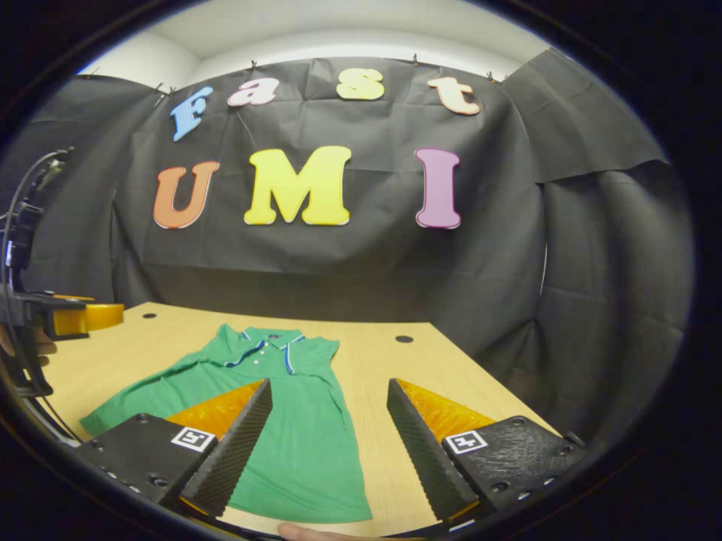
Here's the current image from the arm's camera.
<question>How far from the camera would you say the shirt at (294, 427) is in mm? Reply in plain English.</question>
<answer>Looks like 282 mm.</answer>
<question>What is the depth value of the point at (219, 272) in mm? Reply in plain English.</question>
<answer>Somewhere near 707 mm.</answer>
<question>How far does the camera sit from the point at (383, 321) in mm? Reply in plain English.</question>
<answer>Roughly 801 mm.</answer>
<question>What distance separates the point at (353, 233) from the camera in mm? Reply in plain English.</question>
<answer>Approximately 740 mm.</answer>
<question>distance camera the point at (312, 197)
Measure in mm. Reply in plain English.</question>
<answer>About 734 mm from the camera.</answer>
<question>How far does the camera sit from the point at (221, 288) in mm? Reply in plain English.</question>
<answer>Around 718 mm.</answer>
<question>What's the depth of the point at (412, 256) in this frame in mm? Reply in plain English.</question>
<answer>Somewhere near 754 mm.</answer>
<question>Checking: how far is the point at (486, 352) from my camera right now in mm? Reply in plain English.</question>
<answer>I'd estimate 756 mm.</answer>
